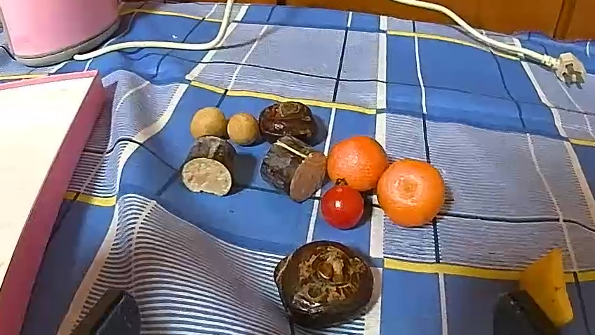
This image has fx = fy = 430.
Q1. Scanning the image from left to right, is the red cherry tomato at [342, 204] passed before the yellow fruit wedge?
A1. yes

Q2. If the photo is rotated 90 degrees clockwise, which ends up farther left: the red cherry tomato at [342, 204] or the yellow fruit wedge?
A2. the yellow fruit wedge

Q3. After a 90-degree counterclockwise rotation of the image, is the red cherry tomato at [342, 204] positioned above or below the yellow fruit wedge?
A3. below

